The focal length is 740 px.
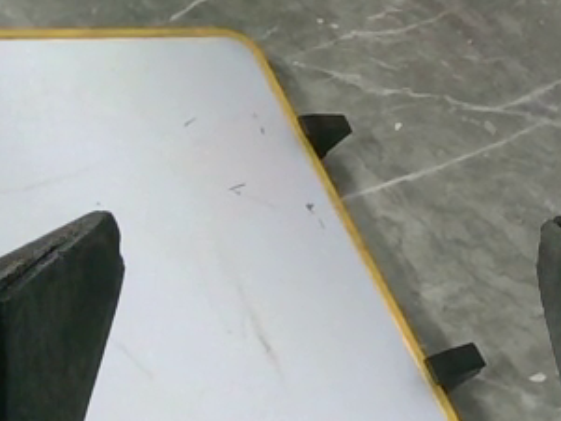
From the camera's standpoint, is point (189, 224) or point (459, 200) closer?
point (189, 224)

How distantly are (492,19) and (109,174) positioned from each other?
258 millimetres

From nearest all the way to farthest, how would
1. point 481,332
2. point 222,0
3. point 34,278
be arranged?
1. point 34,278
2. point 481,332
3. point 222,0

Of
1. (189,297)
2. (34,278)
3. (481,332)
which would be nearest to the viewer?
(34,278)

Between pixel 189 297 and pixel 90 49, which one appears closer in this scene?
pixel 189 297

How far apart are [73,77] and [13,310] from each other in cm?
28.9

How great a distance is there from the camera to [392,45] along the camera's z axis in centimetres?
45.3

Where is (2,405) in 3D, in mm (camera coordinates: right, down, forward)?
(-36, 25, 103)

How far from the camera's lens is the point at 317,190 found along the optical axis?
0.39 meters

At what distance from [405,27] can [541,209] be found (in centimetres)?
14.7

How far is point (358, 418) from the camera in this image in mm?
324

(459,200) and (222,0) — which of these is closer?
(459,200)

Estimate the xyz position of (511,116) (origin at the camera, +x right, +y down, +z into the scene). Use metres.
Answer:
(0.137, -0.056, 0.422)

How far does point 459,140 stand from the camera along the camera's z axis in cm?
42.1

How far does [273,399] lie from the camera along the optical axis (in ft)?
1.03

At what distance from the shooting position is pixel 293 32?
0.47 meters

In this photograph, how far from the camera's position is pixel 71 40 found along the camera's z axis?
38.8cm

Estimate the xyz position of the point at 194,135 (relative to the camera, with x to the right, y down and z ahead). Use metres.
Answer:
(-0.044, -0.039, 0.383)

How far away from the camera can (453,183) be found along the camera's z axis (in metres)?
0.41

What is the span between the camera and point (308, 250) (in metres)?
0.37

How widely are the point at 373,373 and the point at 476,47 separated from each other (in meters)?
0.22

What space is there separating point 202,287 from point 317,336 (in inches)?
2.24

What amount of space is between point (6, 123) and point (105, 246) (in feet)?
0.74
